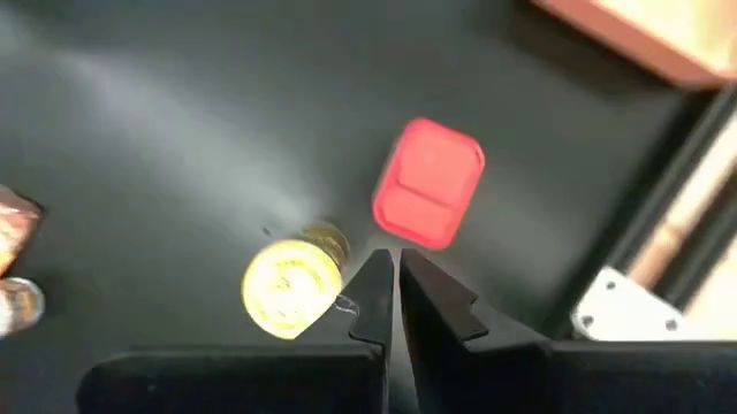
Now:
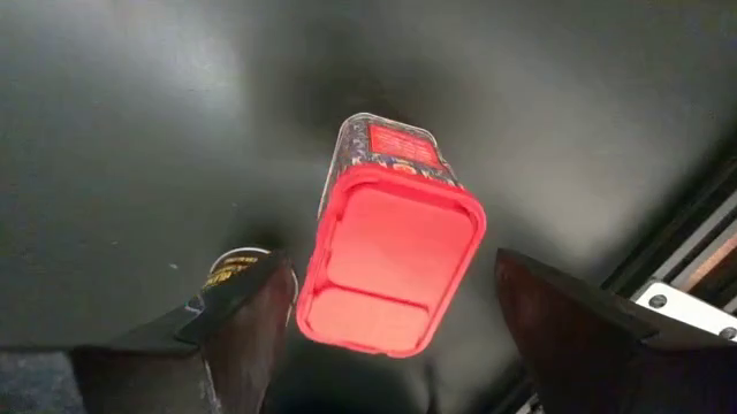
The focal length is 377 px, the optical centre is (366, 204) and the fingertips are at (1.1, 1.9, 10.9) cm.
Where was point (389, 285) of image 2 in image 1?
[431, 189]
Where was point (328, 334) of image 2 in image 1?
[394, 219]
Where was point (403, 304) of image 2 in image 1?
[438, 204]
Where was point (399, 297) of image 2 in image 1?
[436, 198]
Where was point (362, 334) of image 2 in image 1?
[413, 222]
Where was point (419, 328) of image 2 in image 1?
[446, 223]
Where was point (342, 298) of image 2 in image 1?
[404, 194]
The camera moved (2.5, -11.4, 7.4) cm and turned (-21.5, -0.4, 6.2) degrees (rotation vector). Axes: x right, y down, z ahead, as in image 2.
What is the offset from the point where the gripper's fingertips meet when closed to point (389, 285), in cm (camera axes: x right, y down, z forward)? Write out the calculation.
Same point in image 1: (431, 189)
Lens distortion: small
With the camera's turn undone = (431, 189) rotated by (21.5, 0.4, -6.2) degrees = (430, 30)
Disparity in y = 30 - 285 = -255 px
Pixels from centre = 30 - 204 = -174 px
Depth = (focal length × move down - pixels from centre × move ahead) / disparity = (377 × (-11.4) - (-174) × 7.4) / (-255) = (-4297.8 - (-1287.6)) / (-255) = -3010.2 / (-255) = 11.8 cm
Right of the camera = (x - centre x) × depth / focal length = (389 - 366) × 11.8 / 377 = 0.7 cm
Down from the camera = (y - centre y) × depth / focal length = (285 - 204) × 11.8 / 377 = 2.5 cm
From the fingertips = (right, down, depth) - fingertips = (0.7, 2.5, 11.8) - (1.1, 1.9, 10.9) = (-0.4, 0.6, 0.9) cm
Between the fingers? maybe
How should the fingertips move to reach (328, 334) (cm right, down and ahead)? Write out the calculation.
Same point in image 1: (394, 219)
Lens distortion: small
With the camera's turn undone = (394, 219) rotated by (21.5, 0.4, -6.2) degrees = (392, 69)
Disparity in y = 69 - 334 = -265 px
Pixels from centre = 69 - 204 = -135 px
Depth = (focal length × move down - pixels from centre × move ahead) / disparity = (377 × (-11.4) - (-135) × 7.4) / (-265) = (-4297.8 - (-999)) / (-265) = -3298.8 / (-265) = 12.4 cm
Right of the camera = (x - centre x) × depth / focal length = (328 - 366) × 12.4 / 377 = -1.2 cm
Down from the camera = (y - centre y) × depth / focal length = (334 - 204) × 12.4 / 377 = 4.3 cm
From the fingertips = (right, down, depth) - fingertips = (-1.2, 4.3, 12.4) - (1.1, 1.9, 10.9) = (-2.3, 2.4, 1.5) cm
Between the fingers? no
